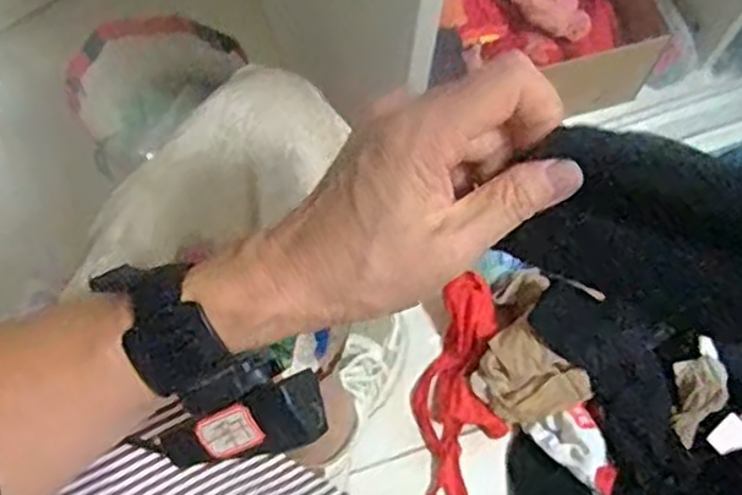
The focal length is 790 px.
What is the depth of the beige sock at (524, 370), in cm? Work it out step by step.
Endpoints: (498, 332), (577, 406)
Real size ≈ 11.8 cm
Size in the image = √((577 − 498)² + (406 − 332)²) = 108 px
Distance = focal length × real size ÷ size in the image = 790 × 11.8 ÷ 108 = 86.3 cm
